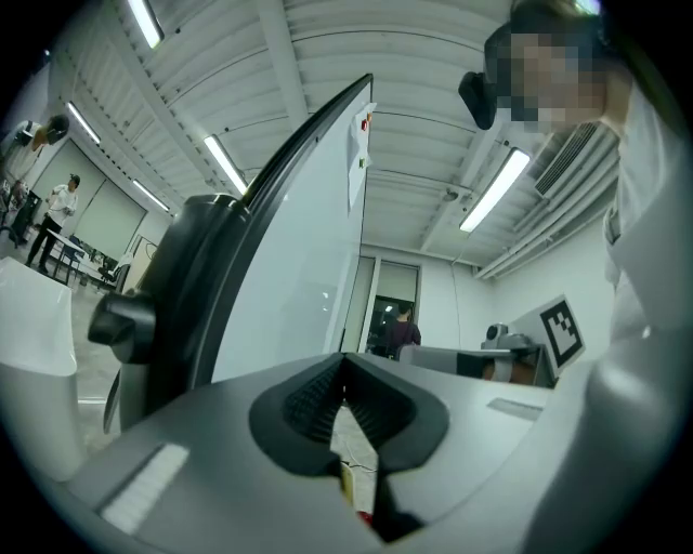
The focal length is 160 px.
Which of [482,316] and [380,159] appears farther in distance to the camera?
[482,316]

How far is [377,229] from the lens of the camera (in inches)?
104.38

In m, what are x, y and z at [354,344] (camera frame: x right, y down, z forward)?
(0.121, 1.053, 2.398)

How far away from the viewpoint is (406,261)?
2.81 metres

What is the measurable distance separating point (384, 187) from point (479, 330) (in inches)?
105.31

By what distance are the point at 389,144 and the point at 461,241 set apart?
1.91m

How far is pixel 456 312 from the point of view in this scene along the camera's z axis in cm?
238.0

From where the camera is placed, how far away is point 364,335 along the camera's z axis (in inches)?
94.95

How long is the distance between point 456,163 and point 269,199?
2.04 metres

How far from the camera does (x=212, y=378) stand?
59 millimetres

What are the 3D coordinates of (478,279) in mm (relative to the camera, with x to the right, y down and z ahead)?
(2422, 63, 2547)

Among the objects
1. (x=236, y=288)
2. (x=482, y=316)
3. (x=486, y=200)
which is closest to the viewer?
(x=236, y=288)

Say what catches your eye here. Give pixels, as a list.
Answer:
- red cap (366,516)
- holder (348,486)

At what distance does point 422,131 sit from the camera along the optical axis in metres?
1.13

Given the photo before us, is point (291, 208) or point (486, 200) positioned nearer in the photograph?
point (291, 208)

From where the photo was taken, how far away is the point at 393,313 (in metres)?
2.55

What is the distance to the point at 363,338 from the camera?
240.4cm

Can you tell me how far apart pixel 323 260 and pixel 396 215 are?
91.41 inches
